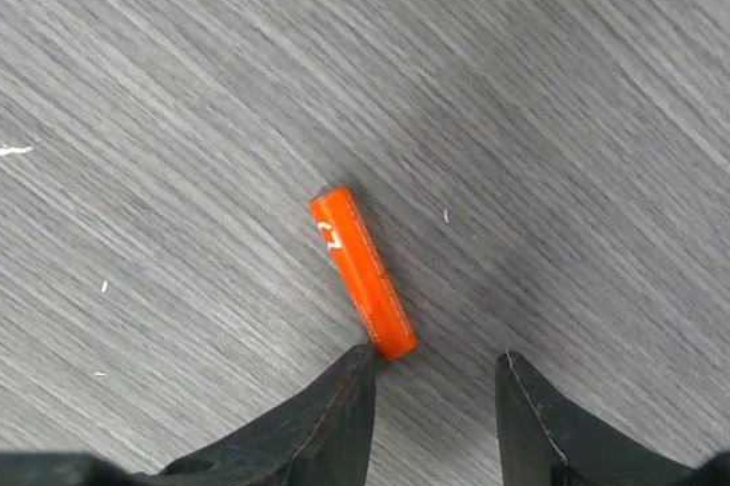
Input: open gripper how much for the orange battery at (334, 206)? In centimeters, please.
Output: 1.0 cm
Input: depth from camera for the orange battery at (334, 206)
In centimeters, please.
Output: 13.4 cm
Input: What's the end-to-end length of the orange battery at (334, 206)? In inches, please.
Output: 1.7 in
